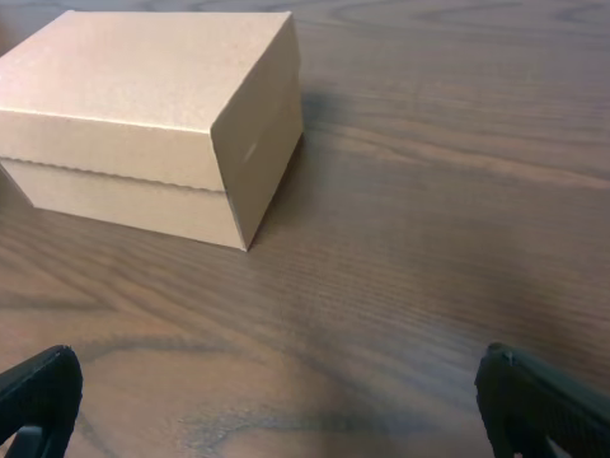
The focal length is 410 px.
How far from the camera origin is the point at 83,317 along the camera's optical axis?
251 mm

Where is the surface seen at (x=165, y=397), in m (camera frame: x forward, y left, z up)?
(0.216, 0.075, -0.090)

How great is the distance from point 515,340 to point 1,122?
319mm

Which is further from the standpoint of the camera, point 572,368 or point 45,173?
point 45,173

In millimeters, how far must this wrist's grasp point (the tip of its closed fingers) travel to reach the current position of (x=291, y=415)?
126

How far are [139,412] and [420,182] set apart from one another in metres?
0.233

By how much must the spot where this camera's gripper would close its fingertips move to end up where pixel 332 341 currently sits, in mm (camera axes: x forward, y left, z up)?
(135, -22, -28)

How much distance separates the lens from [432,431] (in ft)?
0.648

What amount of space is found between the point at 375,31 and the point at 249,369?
15.41 inches

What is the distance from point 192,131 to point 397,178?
16.4 cm

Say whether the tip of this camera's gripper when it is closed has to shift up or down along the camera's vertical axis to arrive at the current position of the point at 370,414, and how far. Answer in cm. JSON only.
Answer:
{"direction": "down", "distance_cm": 5.6}

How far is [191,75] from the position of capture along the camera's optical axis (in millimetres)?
229

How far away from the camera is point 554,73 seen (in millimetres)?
376

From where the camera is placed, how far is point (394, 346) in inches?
8.88

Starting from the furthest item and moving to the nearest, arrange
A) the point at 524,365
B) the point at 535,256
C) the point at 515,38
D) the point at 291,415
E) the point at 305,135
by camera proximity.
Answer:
the point at 515,38
the point at 305,135
the point at 535,256
the point at 291,415
the point at 524,365

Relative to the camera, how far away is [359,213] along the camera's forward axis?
0.948ft

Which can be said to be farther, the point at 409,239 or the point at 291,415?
the point at 409,239

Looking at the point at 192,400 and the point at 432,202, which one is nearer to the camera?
the point at 192,400

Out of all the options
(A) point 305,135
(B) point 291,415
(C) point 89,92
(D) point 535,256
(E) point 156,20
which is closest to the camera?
(B) point 291,415

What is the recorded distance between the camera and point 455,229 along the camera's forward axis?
0.896 feet

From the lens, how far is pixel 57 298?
0.859 feet

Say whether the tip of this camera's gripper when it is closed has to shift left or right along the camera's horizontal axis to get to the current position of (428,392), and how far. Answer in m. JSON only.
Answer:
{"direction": "right", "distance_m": 0.068}

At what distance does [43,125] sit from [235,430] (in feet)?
0.656

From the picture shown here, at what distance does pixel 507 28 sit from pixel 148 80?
1.242 feet

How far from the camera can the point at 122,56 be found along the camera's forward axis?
0.834ft

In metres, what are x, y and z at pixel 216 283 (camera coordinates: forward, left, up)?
(0.261, 0.057, -0.034)

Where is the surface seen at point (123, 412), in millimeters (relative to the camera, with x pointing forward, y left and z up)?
(212, 96, -98)
